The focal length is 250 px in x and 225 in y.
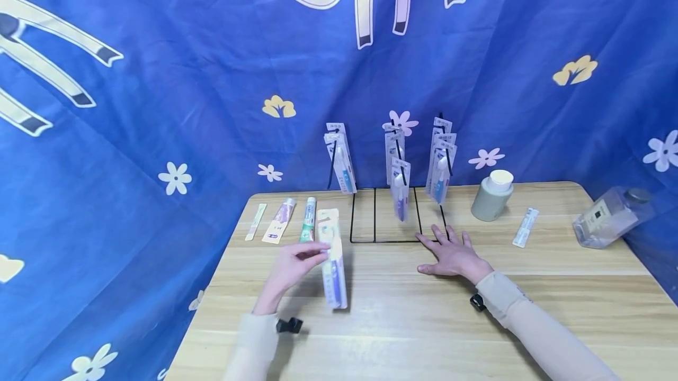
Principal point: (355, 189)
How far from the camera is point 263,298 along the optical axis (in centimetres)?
44.7

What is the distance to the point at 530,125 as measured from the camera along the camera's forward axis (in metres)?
0.590

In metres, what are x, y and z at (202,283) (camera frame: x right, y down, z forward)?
(-0.399, 0.272, 0.653)

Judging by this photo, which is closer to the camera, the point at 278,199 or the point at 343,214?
the point at 343,214

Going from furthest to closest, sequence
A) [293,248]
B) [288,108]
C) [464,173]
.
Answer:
[464,173]
[288,108]
[293,248]

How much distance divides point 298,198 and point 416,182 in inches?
14.83

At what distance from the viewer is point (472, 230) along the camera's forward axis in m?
0.654

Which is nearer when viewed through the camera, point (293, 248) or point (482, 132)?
point (293, 248)

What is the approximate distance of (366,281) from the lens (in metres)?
0.590

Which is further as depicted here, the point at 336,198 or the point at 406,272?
the point at 336,198

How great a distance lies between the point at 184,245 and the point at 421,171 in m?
0.639

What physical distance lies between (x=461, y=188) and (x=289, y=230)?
0.526 metres

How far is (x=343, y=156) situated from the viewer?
569 millimetres

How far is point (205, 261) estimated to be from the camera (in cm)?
65.1

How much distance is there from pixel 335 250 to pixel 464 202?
42.6 centimetres

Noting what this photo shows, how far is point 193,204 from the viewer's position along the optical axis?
0.600 m

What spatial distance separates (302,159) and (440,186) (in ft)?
1.186

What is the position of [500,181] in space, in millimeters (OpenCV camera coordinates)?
(334, -21, 573)

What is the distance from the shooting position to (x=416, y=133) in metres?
0.613

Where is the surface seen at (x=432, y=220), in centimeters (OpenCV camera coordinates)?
(21.2, 9.5, 68.5)

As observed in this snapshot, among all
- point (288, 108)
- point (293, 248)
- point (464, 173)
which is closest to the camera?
point (293, 248)

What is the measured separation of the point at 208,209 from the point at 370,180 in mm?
458

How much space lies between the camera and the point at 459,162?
0.700 metres
